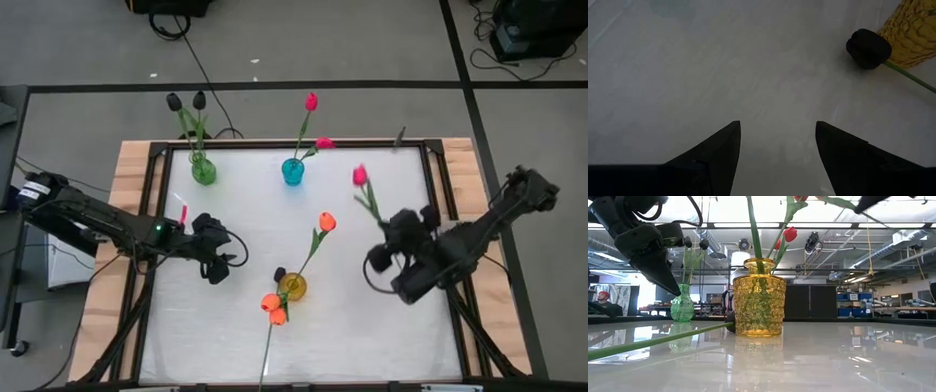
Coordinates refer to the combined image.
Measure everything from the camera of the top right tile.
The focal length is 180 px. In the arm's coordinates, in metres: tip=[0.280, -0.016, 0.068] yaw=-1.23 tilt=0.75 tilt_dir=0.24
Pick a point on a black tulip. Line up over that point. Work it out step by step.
Black tulip: at (869, 48)
Where the gripper would land: (766, 146)
Error right in the image ~ 0.102 m
Error up in the image ~ 0.093 m
Image right, in the arm's axes = (cos(yaw), sin(yaw)) = (cos(-1.23), sin(-1.23)) = (0.334, -0.942)
Image up, in the arm's axes = (-sin(yaw), cos(yaw)) = (0.942, 0.334)
Move = error right * image right + error up * image up = 0.102 * (0.334, -0.942) + 0.093 * (0.942, 0.334) = (0.122, -0.065) m
Target = tip + move = (0.280, -0.016) + (0.122, -0.065) = (0.402, -0.081) m
Distance to move = sqrt(0.122**2 + (-0.065)**2) = 0.138 m
Lined up already (within 0.02 m)? 0.138 >= 0.02, so no
